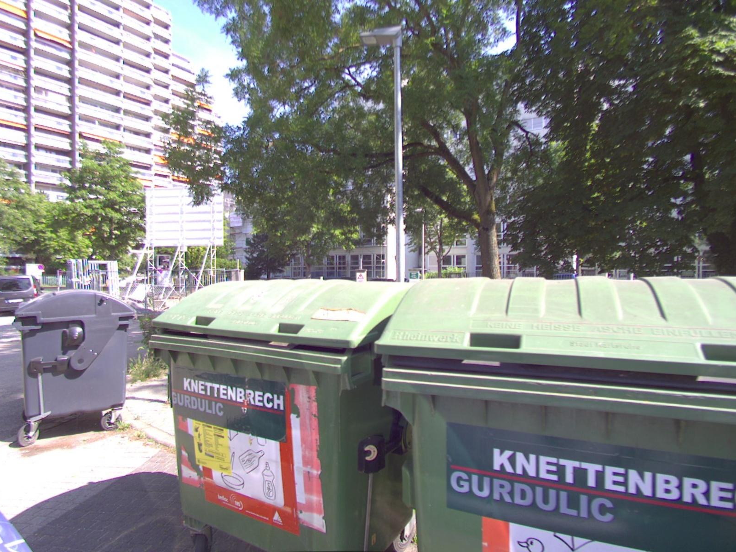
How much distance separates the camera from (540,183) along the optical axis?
66.2ft

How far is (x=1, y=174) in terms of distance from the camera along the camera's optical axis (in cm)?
3734

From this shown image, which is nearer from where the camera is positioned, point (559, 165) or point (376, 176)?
point (376, 176)

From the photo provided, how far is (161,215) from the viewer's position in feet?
89.3

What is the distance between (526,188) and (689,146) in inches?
225

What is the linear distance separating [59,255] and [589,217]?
179 feet

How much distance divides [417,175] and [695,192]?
8168 mm

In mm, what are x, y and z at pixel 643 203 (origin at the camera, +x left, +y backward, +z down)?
(-7706, -13334, -1983)

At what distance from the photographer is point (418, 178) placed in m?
15.5

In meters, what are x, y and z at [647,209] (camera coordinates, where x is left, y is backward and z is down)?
(-7.67, -13.11, -1.77)

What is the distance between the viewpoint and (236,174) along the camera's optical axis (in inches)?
384

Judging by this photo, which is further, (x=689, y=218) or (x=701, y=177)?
(x=701, y=177)

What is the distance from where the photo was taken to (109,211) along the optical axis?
30.2 m

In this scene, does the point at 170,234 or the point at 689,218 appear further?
the point at 170,234

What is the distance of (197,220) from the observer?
27.0 meters

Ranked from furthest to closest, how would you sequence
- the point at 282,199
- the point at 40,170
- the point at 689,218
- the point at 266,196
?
the point at 40,170, the point at 689,218, the point at 282,199, the point at 266,196

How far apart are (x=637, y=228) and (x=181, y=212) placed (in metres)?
23.3

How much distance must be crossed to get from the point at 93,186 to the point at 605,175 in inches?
1313

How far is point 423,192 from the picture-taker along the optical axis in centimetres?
1838

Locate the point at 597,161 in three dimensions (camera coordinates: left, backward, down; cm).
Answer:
(-850, -1760, -415)

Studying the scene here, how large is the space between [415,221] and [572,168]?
22.1ft

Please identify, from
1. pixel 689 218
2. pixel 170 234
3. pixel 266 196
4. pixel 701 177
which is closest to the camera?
pixel 266 196

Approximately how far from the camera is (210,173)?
8876mm
